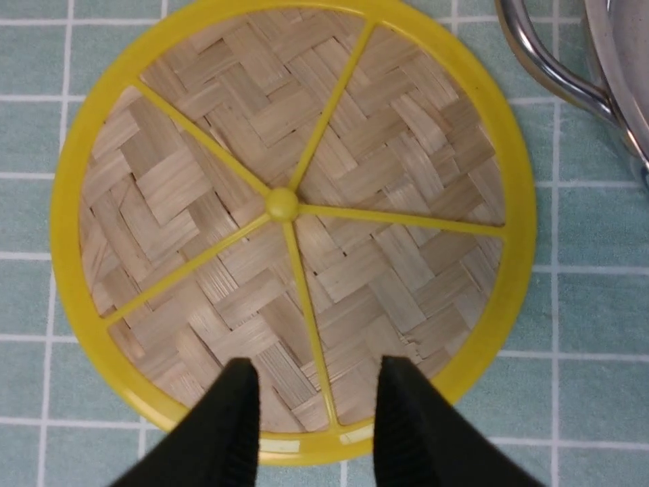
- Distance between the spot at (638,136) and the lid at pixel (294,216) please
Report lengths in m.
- That's roughly 0.133 metres.
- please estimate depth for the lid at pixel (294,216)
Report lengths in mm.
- Looks like 262 millimetres.
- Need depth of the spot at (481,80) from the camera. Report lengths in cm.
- Maybe 28.3 centimetres.
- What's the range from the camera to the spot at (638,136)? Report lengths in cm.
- 22.3 centimetres or so.
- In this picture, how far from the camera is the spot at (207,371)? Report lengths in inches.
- Depth: 10.8 inches.
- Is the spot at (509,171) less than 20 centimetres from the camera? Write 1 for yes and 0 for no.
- 0
